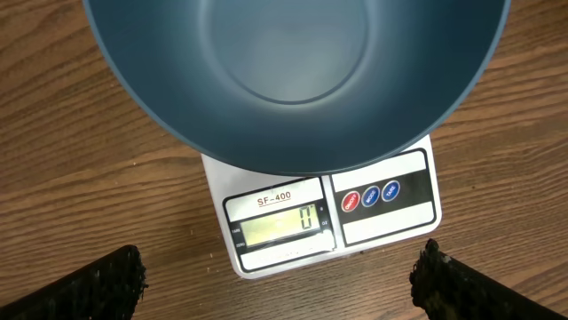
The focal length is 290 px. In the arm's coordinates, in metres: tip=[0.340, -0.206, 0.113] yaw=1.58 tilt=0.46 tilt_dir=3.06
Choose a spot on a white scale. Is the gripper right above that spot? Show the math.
White scale: pixel (298, 221)
Going straight down, the gripper lands at: (277, 211)
Offset right in the picture ≈ 0.015 m
Offset up in the picture ≈ -0.007 m
Picture right, in the arm's axes = (cos(yaw), sin(yaw)) = (cos(1.58), sin(1.58)) = (-0.009, 1.000)
Picture up, in the arm's axes = (-sin(yaw), cos(yaw)) = (-1.000, -0.009)
Move = offset right × picture right + offset up × picture up = 0.015 × (-0.009, 1.000) + (-0.007) × (-1.000, -0.009) = (0.007, 0.015) m
Target = tip + move = (0.340, -0.206) + (0.007, 0.015) = (0.347, -0.191) m
Distance to move = √(0.007² + 0.015²) = 0.017 m
Lined up (within 0.02 m)? 0.017 < 0.02, so yes
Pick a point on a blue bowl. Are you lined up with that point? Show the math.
Blue bowl: pixel (298, 85)
Going straight down, the gripper lands at: (277, 211)
Offset right in the picture ≈ 0.013 m
Offset up in the picture ≈ 0.081 m
Picture right, in the arm's axes = (cos(yaw), sin(yaw)) = (cos(1.58), sin(1.58)) = (-0.009, 1.000)
Picture up, in the arm's axes = (-sin(yaw), cos(yaw)) = (-1.000, -0.009)
Move = offset right × picture right + offset up × picture up = 0.013 × (-0.009, 1.000) + 0.081 × (-1.000, -0.009) = (-0.081, 0.012) m
Target = tip + move = (0.340, -0.206) + (-0.081, 0.012) = (0.259, -0.194) m
Distance to move = √((-0.081)² + 0.012²) = 0.082 m
Lined up (within 0.02 m)? 0.082 ≥ 0.02, so no
